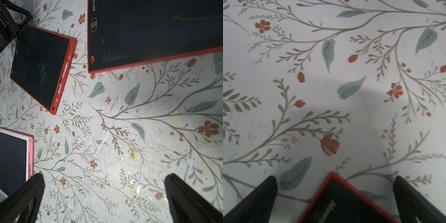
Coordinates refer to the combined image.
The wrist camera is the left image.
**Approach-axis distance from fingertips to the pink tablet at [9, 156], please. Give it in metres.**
0.196

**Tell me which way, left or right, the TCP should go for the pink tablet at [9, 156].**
left

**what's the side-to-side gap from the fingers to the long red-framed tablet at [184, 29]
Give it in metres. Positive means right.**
0.085

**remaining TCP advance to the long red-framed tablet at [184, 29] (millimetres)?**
98

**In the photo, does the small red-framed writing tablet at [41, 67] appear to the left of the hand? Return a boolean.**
true

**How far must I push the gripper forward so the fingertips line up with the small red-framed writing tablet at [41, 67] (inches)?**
8.8

